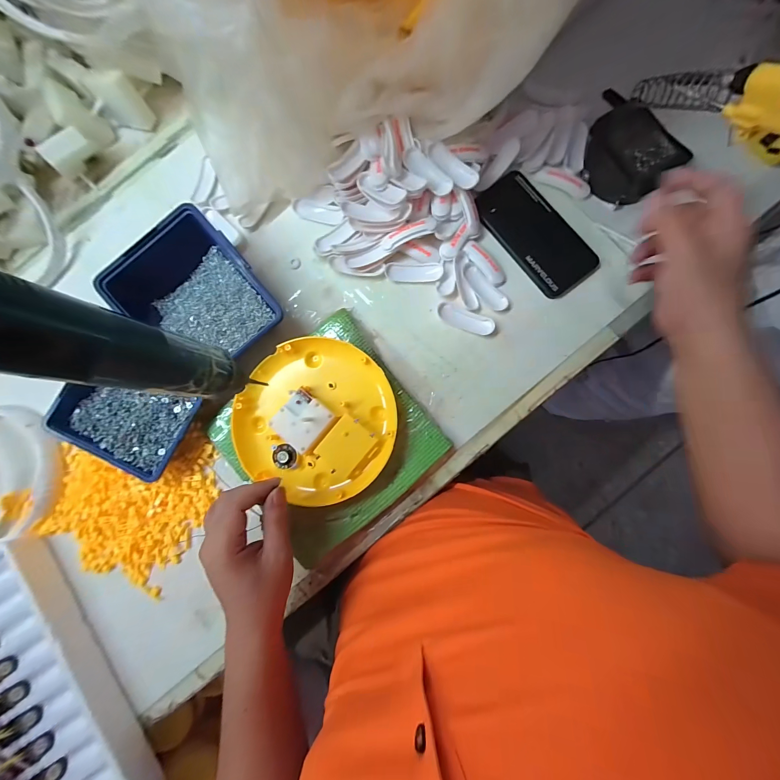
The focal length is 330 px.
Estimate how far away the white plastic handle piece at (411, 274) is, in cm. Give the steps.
Edges: (386, 273), (443, 273)
True size ≈ 7.1 cm
Size in pixels = 443 - 386 = 57 px
Depth = focal length * true size / size in pixels = 330 * 7.1 / 57 = 41.1 cm
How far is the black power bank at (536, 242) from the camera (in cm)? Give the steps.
Edges: (492, 185), (579, 285)
True size ≈ 16.3 cm
Size in pixels = sqrt((579 - 492)^2 + (285 - 185)^2) = 133 px
Depth = focal length * true size / size in pixels = 330 * 16.3 / 133 = 40.4 cm
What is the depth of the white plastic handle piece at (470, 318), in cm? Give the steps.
Edges: (437, 307), (495, 332)
True size ≈ 7.7 cm
Size in pixels = sqrt((495 - 437)^2 + (332 - 307)^2) = 63 px
Depth = focal length * true size / size in pixels = 330 * 7.7 / 63 = 40.3 cm
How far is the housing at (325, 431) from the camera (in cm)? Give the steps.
Edges: (314, 336), (314, 507)
True size ≈ 19.7 cm
Size in pixels = 507 - 336 = 171 px
Depth = focal length * true size / size in pixels = 330 * 19.7 / 171 = 38.0 cm
